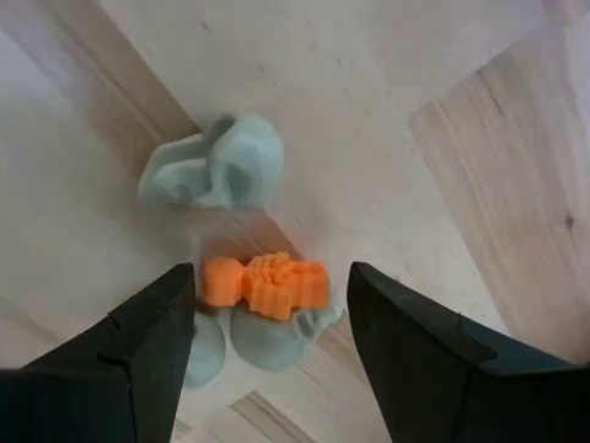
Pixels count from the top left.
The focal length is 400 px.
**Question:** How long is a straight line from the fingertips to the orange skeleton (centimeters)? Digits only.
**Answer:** 0.2

